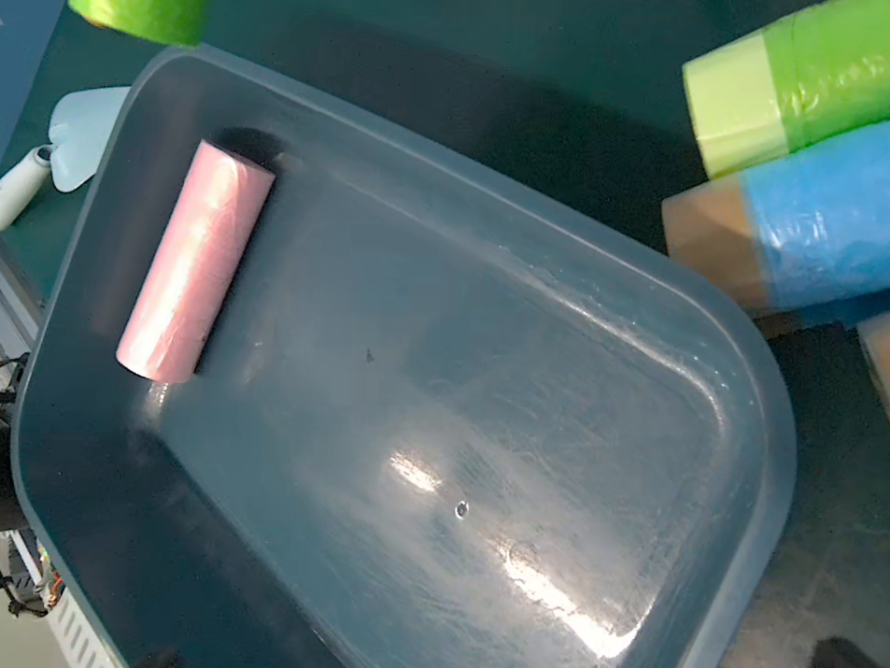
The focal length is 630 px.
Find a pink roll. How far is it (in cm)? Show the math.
Location: (223, 185)
Opposite edges: (147, 377), (238, 157)
Apparent size = sqrt((238 - 147)^2 + (377 - 157)^2) = 238 px
Real size ≈ 12.7 cm
Distance = focal length * real size / apparent size = 630 * 12.7 / 238 = 33.6 cm
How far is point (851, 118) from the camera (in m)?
0.197
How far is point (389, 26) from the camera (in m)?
0.340
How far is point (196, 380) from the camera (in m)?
0.382
